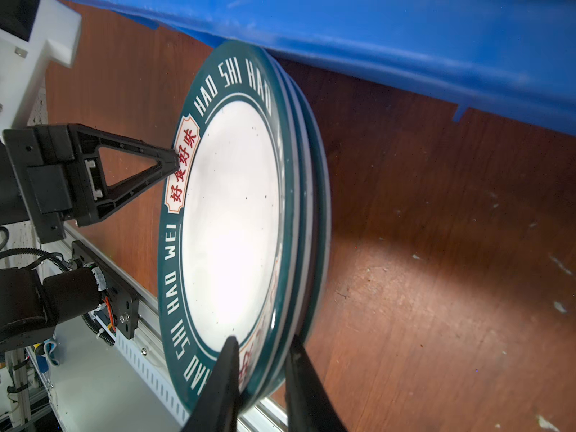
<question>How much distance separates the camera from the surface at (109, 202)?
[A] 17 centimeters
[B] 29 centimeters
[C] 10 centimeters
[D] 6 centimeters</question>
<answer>A</answer>
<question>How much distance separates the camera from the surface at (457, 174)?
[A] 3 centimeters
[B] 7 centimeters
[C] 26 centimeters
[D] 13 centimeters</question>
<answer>D</answer>
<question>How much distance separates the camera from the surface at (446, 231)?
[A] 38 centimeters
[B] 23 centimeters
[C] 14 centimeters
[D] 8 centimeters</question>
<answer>C</answer>
